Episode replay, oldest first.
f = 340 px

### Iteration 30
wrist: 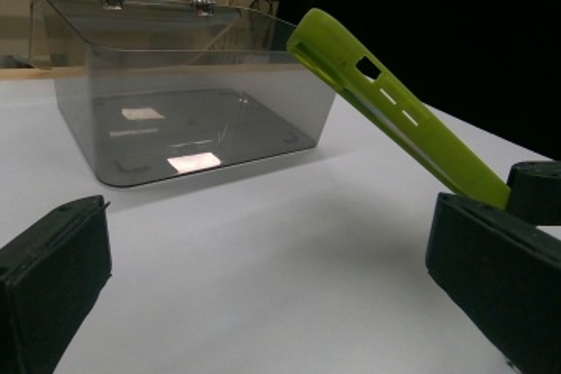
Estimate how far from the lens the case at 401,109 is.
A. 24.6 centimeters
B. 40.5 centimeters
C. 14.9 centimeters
C. 14.9 centimeters


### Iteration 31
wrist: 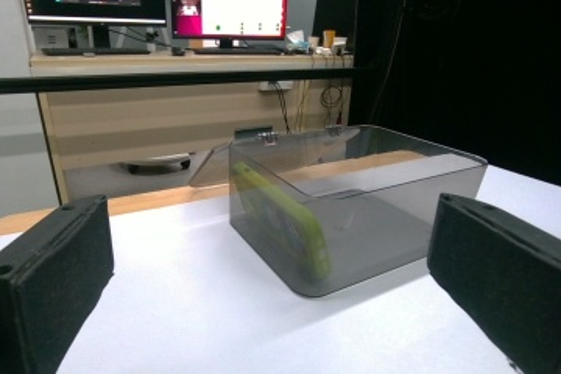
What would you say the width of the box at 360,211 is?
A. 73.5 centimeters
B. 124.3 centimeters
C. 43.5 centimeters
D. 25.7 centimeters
D. 25.7 centimeters

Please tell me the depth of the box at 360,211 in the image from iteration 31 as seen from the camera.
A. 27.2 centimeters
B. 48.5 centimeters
A. 27.2 centimeters

